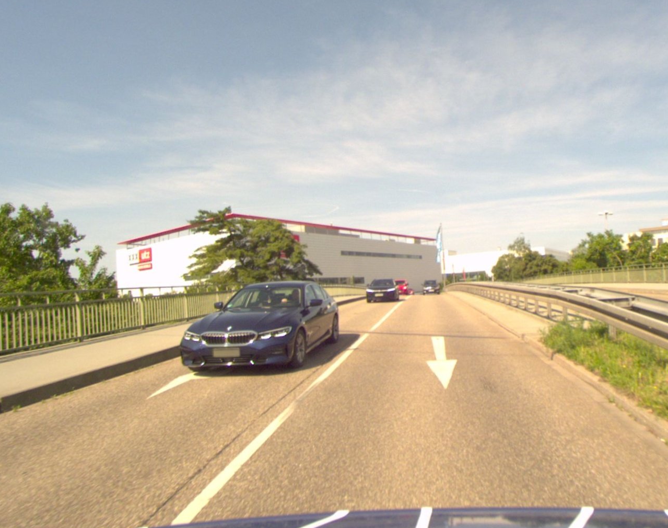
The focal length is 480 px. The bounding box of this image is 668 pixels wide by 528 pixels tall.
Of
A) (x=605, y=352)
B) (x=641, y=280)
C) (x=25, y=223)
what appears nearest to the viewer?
(x=605, y=352)

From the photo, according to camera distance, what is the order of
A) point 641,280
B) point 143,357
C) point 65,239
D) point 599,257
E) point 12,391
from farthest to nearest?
point 65,239, point 599,257, point 641,280, point 143,357, point 12,391

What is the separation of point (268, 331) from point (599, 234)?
4645cm

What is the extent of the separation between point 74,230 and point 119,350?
5701cm

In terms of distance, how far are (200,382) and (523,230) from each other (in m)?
69.6

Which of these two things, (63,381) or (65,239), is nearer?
(63,381)

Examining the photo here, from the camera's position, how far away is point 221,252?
4644 cm

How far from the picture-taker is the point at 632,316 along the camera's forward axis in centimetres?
679

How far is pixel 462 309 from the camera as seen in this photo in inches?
796

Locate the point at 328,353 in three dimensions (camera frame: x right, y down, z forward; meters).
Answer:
(0.00, 1.88, 10.27)

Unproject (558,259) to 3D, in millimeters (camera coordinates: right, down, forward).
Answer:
(30959, -658, 60524)

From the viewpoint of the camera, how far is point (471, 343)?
34.9 feet

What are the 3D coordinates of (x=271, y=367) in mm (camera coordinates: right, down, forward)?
(-852, 1570, 7515)

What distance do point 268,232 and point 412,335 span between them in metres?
35.5

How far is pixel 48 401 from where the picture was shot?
722 centimetres

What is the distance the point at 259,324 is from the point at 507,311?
1038 centimetres

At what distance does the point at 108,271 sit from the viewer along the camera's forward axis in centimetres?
1590

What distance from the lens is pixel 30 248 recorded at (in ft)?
61.8

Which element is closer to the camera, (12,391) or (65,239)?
(12,391)

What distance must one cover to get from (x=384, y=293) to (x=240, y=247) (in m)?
23.2

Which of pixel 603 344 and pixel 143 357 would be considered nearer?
pixel 603 344

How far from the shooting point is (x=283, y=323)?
8064mm

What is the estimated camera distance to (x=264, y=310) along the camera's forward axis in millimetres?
10306
